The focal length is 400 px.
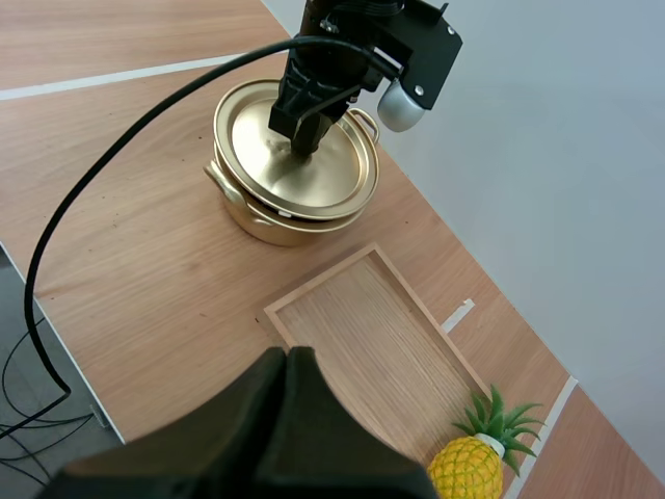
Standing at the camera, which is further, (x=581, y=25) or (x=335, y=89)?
(x=581, y=25)

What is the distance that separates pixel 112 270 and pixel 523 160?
0.44m

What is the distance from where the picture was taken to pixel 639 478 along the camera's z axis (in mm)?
487

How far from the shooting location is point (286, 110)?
11.31 inches

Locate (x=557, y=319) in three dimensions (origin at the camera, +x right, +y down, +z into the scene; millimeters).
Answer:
(280, 83, 504)

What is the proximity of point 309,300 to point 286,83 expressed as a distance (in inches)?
8.09

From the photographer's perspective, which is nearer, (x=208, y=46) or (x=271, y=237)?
(x=271, y=237)

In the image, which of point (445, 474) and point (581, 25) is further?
point (581, 25)

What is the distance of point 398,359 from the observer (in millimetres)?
417

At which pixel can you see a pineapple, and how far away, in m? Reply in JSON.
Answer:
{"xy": [473, 469], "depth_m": 0.331}

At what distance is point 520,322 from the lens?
531mm

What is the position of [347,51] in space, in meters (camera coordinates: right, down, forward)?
(0.009, -0.142, 0.281)

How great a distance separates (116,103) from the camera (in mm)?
430

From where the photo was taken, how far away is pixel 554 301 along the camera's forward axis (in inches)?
19.59

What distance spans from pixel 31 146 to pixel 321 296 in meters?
0.31

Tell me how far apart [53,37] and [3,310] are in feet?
2.41

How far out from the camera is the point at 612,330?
18.15 inches

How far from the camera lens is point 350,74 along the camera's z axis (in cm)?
30.2
